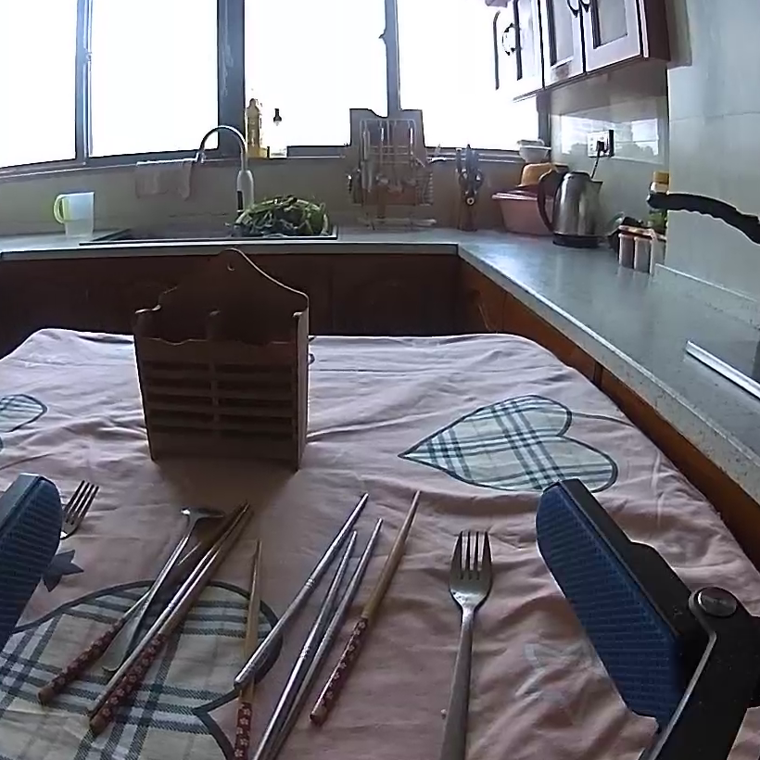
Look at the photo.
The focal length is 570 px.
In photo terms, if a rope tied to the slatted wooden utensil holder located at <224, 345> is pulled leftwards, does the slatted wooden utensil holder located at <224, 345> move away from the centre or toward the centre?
away from the centre
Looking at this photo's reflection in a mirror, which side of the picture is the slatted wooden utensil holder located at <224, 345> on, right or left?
right
